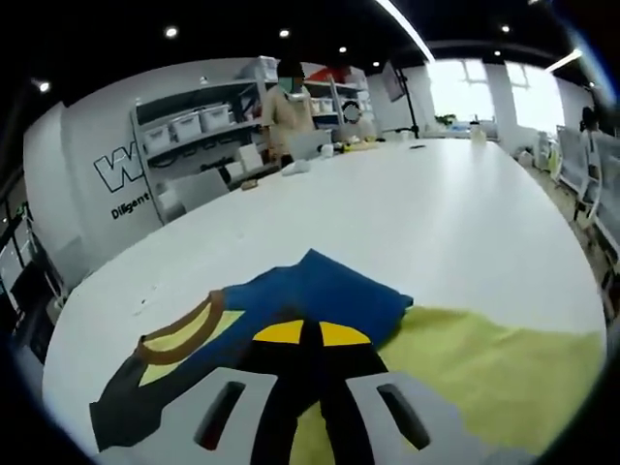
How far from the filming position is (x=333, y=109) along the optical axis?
9.907 ft

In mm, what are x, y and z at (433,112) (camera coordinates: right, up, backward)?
(2944, 2957, -3837)

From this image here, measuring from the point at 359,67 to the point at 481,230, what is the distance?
18.626 ft

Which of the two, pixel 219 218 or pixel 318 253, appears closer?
pixel 318 253

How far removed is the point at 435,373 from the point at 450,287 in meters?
0.092

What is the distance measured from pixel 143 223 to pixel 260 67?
2385mm

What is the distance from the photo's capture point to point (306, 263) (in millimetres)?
239

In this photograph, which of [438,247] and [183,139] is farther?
[183,139]

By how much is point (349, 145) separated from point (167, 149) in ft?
5.082

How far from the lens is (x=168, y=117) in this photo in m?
1.686

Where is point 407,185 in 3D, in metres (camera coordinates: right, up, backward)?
(0.216, 0.109, -0.438)

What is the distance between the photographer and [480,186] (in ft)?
1.131

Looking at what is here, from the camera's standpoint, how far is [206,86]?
4.938ft

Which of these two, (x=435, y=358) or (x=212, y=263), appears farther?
(x=212, y=263)

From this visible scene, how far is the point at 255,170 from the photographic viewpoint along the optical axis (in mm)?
2134

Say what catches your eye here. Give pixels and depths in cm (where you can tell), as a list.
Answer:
- garment (329, 291): 19.1 cm
- yellow-green template sheet (484, 368)
- standing person (286, 98)
- white table (436, 212): 29.4 cm

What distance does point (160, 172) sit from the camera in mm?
1793

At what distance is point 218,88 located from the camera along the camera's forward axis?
167.5cm
